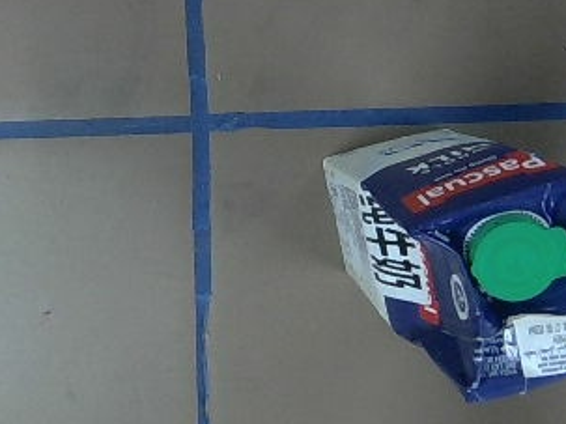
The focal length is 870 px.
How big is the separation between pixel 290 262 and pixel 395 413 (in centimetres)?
11.6

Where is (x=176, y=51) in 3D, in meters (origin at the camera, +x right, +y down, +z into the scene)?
(-0.060, -0.091, 0.487)

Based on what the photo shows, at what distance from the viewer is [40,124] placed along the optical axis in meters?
0.487

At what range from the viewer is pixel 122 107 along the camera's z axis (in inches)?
19.29

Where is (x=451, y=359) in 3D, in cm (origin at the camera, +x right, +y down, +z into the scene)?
(6.7, 5.9, 35.4)

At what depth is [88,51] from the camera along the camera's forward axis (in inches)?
18.99

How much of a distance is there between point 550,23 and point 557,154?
75mm

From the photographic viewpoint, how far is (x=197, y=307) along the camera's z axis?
0.516m

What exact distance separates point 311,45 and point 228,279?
0.472 ft

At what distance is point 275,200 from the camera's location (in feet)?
1.669

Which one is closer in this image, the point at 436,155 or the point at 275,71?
the point at 436,155

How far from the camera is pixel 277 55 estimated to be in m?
0.493

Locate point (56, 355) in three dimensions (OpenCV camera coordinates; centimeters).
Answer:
(-13.5, 8.6, 51.4)

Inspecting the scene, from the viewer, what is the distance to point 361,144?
51.0 centimetres

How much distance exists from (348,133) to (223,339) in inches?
5.62

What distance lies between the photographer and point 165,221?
1.655 feet

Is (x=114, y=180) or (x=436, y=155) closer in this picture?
(x=436, y=155)

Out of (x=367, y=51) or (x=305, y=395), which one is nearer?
(x=367, y=51)

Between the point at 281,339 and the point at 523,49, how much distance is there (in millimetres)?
219

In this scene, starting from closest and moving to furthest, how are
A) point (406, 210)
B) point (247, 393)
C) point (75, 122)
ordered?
point (406, 210) → point (75, 122) → point (247, 393)

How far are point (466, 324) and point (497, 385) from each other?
2.6cm

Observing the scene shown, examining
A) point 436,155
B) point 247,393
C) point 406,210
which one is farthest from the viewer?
point 247,393

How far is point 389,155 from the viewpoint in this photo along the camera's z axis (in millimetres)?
433
